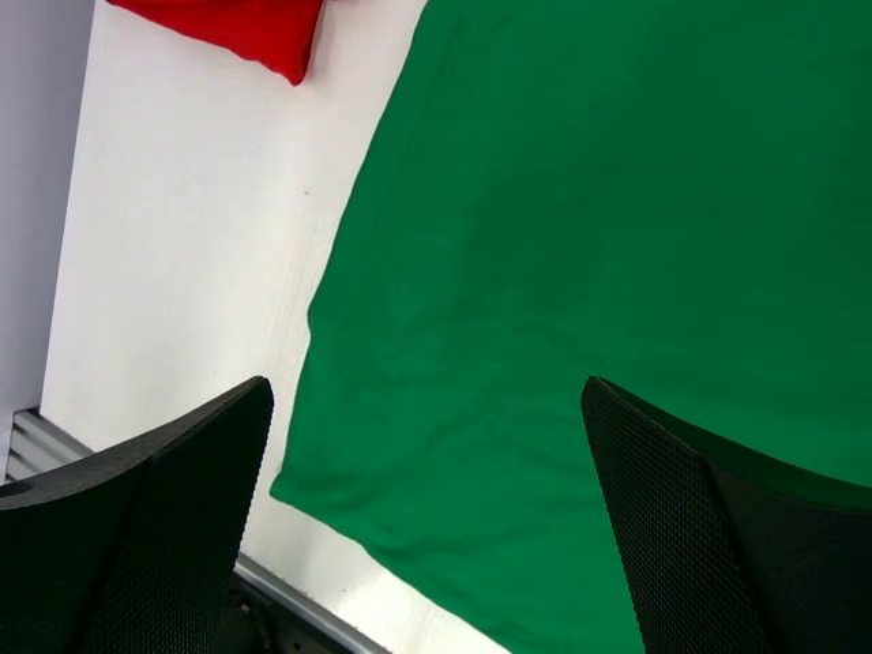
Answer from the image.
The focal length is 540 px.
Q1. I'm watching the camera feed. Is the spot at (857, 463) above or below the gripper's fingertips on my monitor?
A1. below

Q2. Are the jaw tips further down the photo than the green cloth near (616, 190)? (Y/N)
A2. Y

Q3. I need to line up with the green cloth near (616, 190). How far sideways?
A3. 101 mm right

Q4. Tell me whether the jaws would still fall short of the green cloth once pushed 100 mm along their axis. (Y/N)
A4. Y

